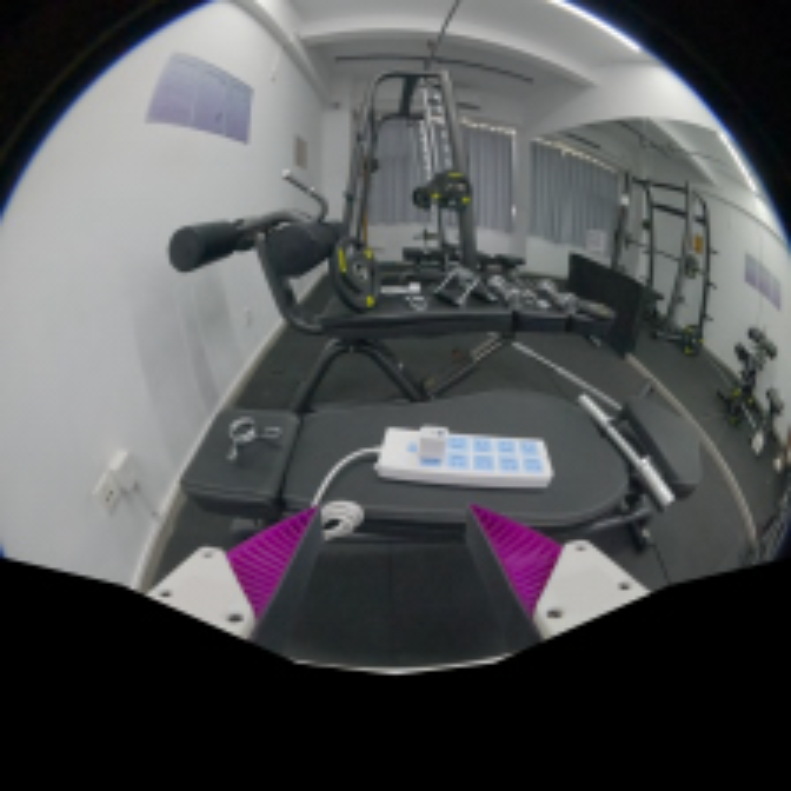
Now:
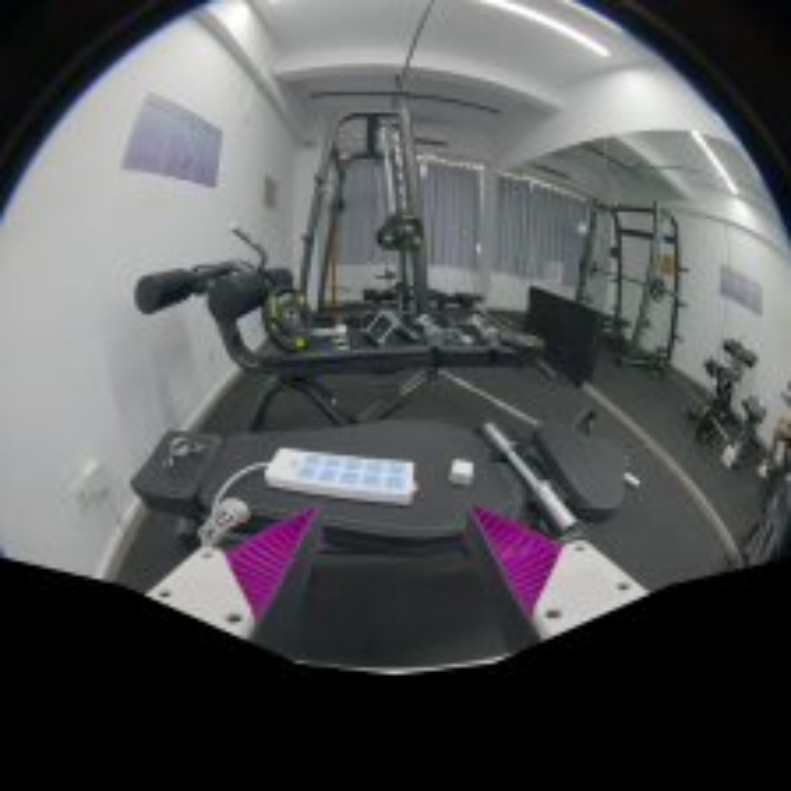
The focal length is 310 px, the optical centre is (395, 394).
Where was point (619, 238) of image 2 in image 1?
[651, 211]
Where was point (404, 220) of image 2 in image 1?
[451, 178]
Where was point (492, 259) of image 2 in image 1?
[527, 223]
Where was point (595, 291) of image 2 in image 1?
[629, 261]
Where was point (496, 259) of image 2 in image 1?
[531, 223]
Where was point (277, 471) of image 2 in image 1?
[391, 458]
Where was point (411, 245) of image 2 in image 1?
[458, 204]
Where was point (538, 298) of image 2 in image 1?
[579, 265]
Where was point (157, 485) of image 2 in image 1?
[218, 485]
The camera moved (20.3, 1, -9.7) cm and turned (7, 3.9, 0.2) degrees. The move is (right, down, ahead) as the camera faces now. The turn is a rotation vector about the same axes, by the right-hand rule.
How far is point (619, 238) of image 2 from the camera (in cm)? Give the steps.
In image 1: (651, 211)
Lens distortion: too large to triangulate
Estimated depth ≈ 348.5 cm
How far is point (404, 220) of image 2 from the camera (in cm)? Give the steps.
In image 1: (451, 178)
Lens distortion: too large to triangulate
Estimated depth ≈ 204.5 cm
